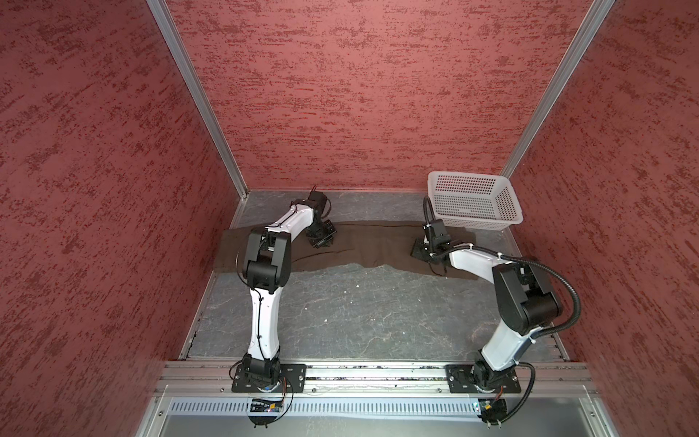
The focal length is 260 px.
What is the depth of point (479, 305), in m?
0.904
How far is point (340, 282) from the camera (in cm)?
94.4
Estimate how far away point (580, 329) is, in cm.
79.8
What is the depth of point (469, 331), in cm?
85.1
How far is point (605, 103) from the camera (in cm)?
72.4
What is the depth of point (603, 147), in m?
0.729
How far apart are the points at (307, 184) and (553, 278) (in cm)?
103.7
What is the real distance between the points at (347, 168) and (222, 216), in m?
0.563
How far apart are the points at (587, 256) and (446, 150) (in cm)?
59.0
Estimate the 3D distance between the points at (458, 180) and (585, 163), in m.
0.457
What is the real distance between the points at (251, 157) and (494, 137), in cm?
100.8
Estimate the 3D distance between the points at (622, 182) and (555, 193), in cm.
22.8
